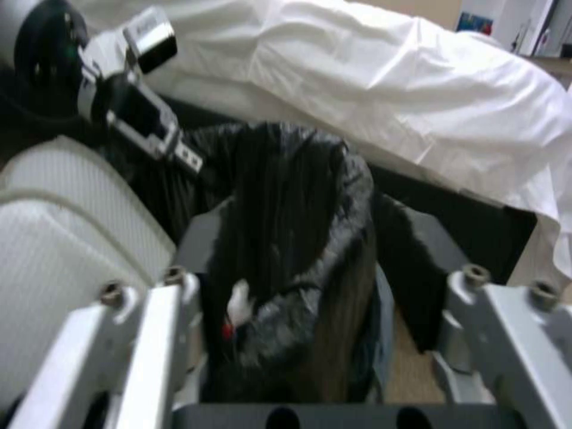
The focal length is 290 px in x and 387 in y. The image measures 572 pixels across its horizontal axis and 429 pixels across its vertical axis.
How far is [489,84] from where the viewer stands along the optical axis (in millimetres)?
530

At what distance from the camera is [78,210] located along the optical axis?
8.03 inches

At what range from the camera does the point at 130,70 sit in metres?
0.269

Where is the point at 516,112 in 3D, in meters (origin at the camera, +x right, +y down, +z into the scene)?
(0.416, -0.138, 0.524)

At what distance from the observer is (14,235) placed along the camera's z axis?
0.164m

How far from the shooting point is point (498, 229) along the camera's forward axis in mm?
589

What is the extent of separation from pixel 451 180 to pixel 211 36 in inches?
20.51

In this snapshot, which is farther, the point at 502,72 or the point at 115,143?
the point at 502,72

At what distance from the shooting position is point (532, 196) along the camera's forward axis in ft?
1.767

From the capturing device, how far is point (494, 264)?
0.616m

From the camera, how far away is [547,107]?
0.523 metres

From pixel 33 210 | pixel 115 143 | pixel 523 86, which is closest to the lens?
pixel 33 210

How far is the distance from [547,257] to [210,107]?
28.53 inches

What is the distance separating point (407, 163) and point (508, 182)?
7.17 inches

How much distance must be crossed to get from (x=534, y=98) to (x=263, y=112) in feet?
1.665

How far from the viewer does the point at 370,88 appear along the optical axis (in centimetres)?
54.2

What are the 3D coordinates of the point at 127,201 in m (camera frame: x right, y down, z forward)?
(-0.132, -0.008, 0.238)

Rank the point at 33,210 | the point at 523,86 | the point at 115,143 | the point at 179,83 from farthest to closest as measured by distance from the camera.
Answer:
the point at 179,83 > the point at 523,86 > the point at 115,143 > the point at 33,210

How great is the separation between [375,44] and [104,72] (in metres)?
0.466

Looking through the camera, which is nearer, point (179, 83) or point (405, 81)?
point (405, 81)

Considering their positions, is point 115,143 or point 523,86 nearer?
point 115,143

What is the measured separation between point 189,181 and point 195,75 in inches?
15.77

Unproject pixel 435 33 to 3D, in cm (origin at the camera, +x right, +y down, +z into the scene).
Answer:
(28.7, -26.2, 55.8)
